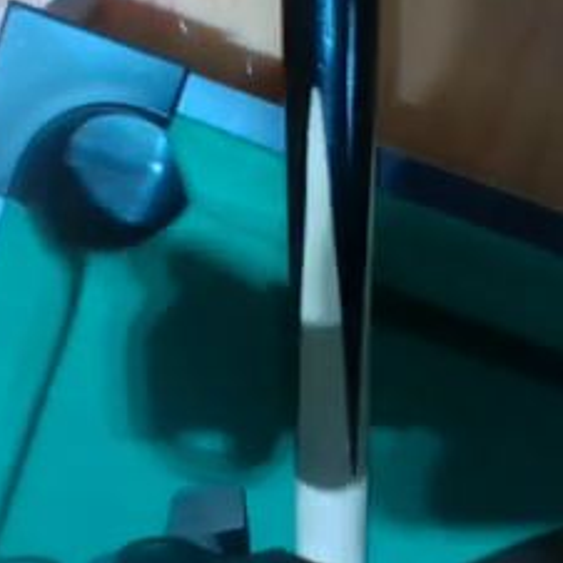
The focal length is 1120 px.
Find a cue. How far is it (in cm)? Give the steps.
Position in the image: (337, 265)
Opposite edges: (287, 183), (372, 183)
Size in pixels = 372 − 287 = 85 px
True size ≈ 1.7 cm
Distance from the camera = focal length × true size / size in pixels = 1120 × 1.7 / 85 = 22.4 cm
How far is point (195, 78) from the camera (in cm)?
23.1
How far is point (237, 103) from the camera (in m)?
0.232
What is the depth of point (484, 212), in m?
0.237
